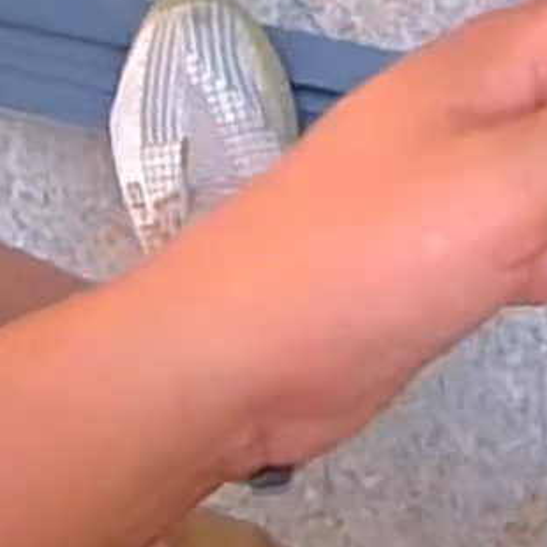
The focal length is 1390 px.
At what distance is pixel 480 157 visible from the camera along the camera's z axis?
0.924 ft

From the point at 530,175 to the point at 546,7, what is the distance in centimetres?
6.3

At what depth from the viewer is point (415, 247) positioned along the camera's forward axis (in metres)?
0.282

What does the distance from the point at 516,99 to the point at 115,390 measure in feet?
0.359

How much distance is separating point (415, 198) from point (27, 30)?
67.0 cm

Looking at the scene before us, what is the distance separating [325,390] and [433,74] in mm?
75

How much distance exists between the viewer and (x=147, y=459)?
0.302 m

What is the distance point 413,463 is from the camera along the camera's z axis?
2.896ft

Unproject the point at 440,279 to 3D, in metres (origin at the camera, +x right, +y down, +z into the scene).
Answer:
(0.034, 0.001, 0.283)

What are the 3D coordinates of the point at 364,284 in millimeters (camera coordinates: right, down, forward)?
(19, 2, 286)

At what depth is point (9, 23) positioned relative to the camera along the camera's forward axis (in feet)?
2.991

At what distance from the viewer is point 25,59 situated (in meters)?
0.911

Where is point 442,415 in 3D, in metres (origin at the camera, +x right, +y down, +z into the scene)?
(0.107, 0.090, 0.881)

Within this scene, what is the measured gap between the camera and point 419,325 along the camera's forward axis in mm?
287

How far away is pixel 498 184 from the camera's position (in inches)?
11.05

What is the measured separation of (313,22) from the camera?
2.970 ft
